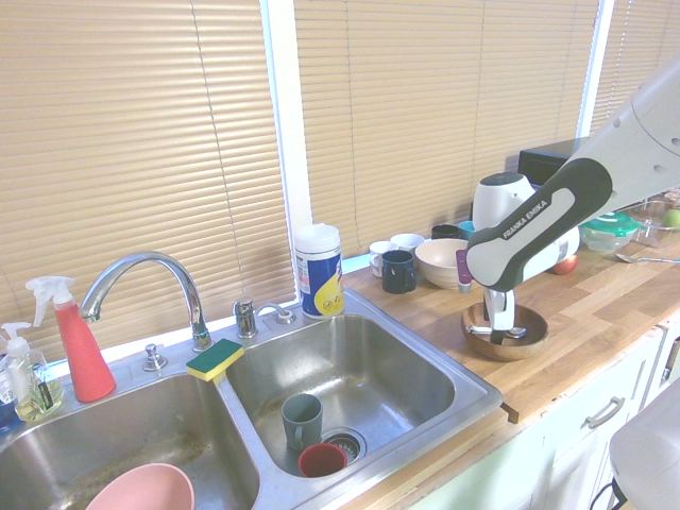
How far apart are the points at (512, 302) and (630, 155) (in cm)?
33.0
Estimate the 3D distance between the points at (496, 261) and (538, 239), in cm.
7.4
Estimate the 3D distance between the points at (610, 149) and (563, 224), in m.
0.093
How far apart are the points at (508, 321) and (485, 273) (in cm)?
16.5
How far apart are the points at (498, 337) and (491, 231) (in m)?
0.302
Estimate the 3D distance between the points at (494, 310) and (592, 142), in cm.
33.7
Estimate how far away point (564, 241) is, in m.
0.606
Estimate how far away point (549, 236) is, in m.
0.506
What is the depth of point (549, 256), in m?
0.600
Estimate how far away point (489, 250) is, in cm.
58.7
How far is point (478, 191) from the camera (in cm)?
69.0
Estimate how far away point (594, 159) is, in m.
0.449
